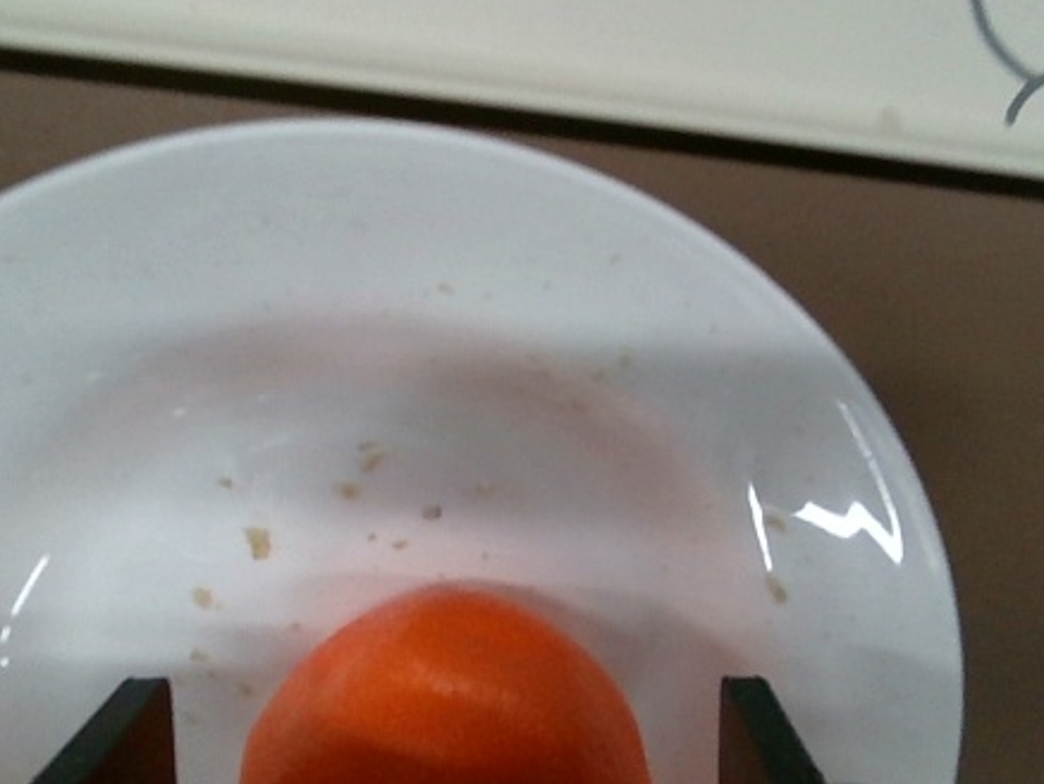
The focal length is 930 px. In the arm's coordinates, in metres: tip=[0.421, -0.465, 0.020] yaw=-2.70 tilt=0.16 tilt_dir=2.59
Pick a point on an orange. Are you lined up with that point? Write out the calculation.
Orange: at (443, 758)
Spot straight below the gripper: (448, 697)
Offset right in the picture: about -0.001 m
Offset up in the picture: about 0.004 m
Picture right, in the arm's axes = (cos(yaw), sin(yaw)) = (cos(-2.70), sin(-2.70)) = (-0.904, -0.427)
Picture up, in the arm's axes = (-sin(yaw), cos(yaw)) = (0.427, -0.904)
Move = offset right * picture right + offset up * picture up = -0.001 * (-0.904, -0.427) + 0.004 * (0.427, -0.904) = (0.003, -0.003) m
Target = tip + move = (0.421, -0.465) + (0.003, -0.003) = (0.424, -0.468) m
Length of the move = sqrt(0.003^2 + (-0.003)^2) = 0.004 m
Lined up (within 0.02 m)? 0.004 < 0.02, so yes
